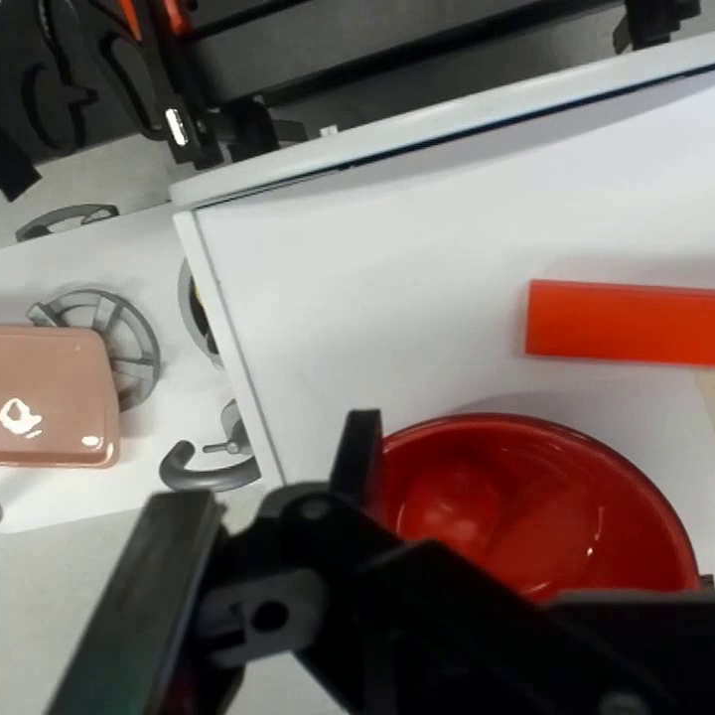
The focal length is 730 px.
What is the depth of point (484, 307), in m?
0.308
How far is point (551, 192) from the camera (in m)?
0.292
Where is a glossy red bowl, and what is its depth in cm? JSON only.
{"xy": [614, 498], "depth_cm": 29.1}
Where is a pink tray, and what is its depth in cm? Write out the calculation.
Location: (8, 396)
Edges: (8, 325), (8, 466)
Apparent span = 466 - 325 = 141 px
Real span: about 15.1 cm
Distance = focal length * real span / apparent span = 730 * 15.1 / 141 = 78.2 cm
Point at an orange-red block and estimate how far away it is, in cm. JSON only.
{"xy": [645, 324], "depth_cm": 29.0}
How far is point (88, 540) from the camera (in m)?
1.350
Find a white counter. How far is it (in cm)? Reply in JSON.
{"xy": [374, 289], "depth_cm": 31.0}
